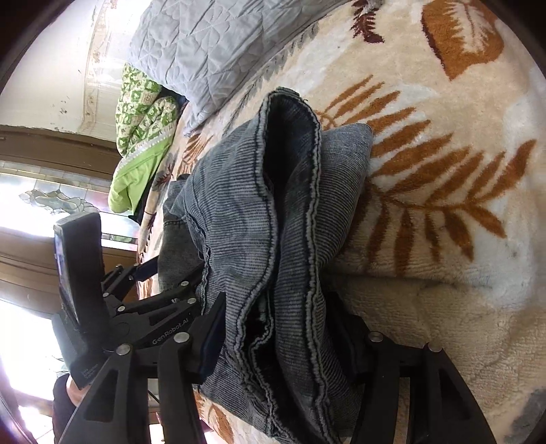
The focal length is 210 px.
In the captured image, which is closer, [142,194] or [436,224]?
[436,224]

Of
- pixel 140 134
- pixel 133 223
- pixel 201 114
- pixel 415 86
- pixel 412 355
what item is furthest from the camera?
pixel 133 223

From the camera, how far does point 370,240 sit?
105 mm

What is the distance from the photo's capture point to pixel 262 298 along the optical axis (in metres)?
0.083

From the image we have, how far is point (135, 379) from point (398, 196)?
14.6 cm

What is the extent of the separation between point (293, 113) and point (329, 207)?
0.160ft

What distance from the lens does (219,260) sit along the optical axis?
0.106 m

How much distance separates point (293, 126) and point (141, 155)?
1.874 feet

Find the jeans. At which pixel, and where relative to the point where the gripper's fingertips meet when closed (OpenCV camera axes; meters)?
(238, 212), offset (-0.019, -0.050, -0.034)

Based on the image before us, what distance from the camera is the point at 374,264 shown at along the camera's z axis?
10.0cm

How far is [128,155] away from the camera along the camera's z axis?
0.460 meters

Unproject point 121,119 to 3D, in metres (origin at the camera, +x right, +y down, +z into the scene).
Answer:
(-0.476, -0.373, 0.425)

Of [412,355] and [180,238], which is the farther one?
[180,238]

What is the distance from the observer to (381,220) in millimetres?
103

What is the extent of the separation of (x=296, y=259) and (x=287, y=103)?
72 mm

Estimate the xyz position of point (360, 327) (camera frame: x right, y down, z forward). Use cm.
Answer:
(3.6, 3.7, 8.0)

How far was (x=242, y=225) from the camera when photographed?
0.095 meters

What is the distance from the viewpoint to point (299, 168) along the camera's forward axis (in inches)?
3.43
